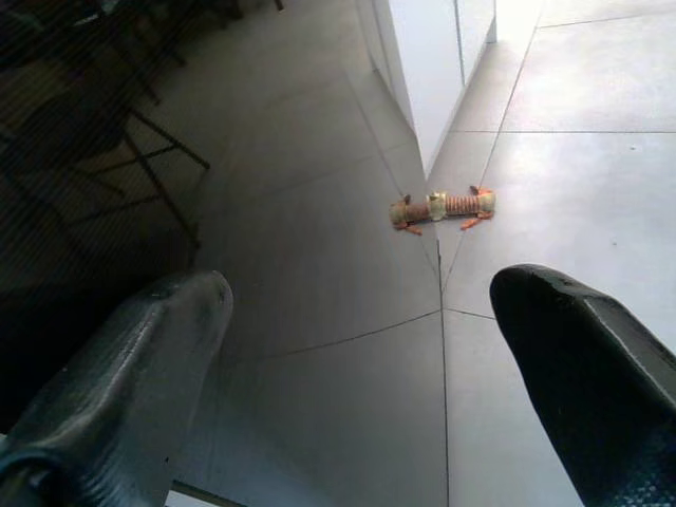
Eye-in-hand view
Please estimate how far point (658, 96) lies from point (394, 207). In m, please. about 0.731 m
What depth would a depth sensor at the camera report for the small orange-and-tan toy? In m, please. about 1.074 m
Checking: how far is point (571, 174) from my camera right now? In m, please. about 1.025 m
